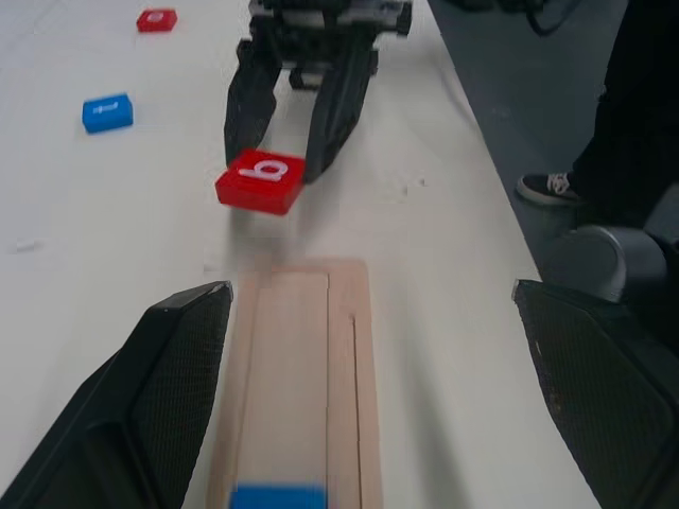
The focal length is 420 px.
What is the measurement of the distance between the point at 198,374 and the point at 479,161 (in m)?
0.244

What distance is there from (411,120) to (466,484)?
240mm

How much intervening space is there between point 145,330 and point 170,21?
44.1cm

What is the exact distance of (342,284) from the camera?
0.700 feet

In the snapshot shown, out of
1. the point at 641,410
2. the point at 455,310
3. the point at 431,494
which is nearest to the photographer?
the point at 641,410

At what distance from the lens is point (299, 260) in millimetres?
224

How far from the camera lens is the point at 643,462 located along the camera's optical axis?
0.061 m

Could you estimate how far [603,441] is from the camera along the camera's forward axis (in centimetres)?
7.0

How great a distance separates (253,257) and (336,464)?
0.114 m

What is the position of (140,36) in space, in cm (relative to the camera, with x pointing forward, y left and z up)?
(41.1, 19.9, 22.1)

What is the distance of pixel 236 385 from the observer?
0.181 meters

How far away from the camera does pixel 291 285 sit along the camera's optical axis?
0.701ft

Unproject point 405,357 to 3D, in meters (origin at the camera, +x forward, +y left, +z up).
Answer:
(0.188, -0.030, -0.046)

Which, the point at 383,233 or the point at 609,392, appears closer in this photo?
the point at 609,392

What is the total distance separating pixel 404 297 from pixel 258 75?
0.137 m

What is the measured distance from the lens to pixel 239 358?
189 millimetres

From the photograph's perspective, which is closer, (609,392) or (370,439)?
(609,392)

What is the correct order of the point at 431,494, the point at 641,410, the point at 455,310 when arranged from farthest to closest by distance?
the point at 455,310, the point at 431,494, the point at 641,410

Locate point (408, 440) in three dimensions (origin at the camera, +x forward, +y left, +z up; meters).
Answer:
(0.165, -0.027, -0.073)

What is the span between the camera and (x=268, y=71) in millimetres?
223

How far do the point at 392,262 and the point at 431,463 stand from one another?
100 millimetres

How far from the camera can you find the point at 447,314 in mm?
202

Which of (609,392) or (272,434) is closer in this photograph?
(609,392)
